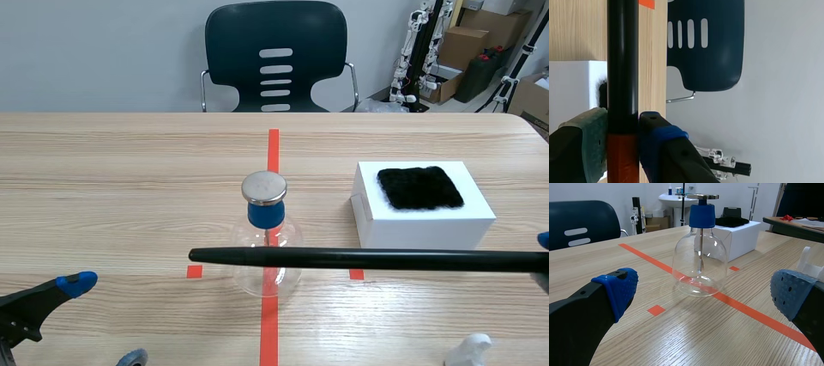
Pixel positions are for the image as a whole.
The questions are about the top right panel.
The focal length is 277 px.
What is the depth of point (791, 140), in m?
1.80
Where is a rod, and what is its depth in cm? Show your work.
Pixel: (624, 51)
Endpoints: (607, 114), (637, 114)
Size in pixels = 637 − 607 = 30 px
Real size ≈ 1.3 cm
Depth = focal length × real size / size in pixels = 277 × 1.3 / 30 = 12.0 cm
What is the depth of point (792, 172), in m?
1.92
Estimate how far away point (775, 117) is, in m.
1.76
